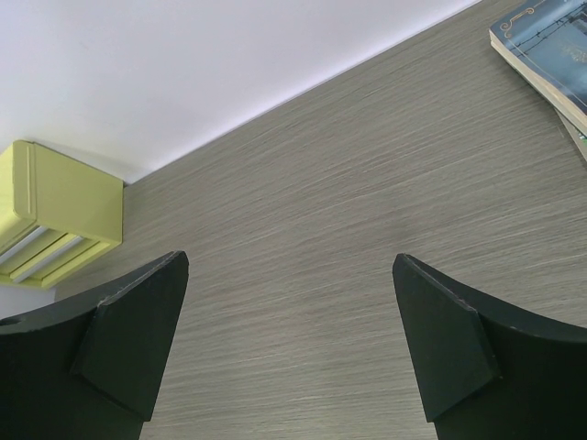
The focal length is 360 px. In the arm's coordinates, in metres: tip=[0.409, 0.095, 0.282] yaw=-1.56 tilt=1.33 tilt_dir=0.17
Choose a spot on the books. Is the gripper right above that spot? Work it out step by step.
Books: pixel (548, 48)
Going straight down, the gripper lands at: (437, 328)
Gap right in the picture ≈ 0.148 m
Gap up in the picture ≈ 0.241 m
Picture right, in the arm's axes = (cos(yaw), sin(yaw)) = (cos(-1.56), sin(-1.56)) = (0.011, -1.000)
Picture up, in the arm's axes = (-sin(yaw), cos(yaw)) = (1.000, 0.011)
Move = gap right × picture right + gap up × picture up = 0.148 × (0.011, -1.000) + 0.241 × (1.000, 0.011) = (0.243, -0.145) m
Goal = tip + move = (0.409, 0.095) + (0.243, -0.145) = (0.652, -0.050) m
Length of the move = √(0.243² + (-0.145)²) = 0.283 m
Lined up (within 0.02 m)? 0.283 ≥ 0.02, so no
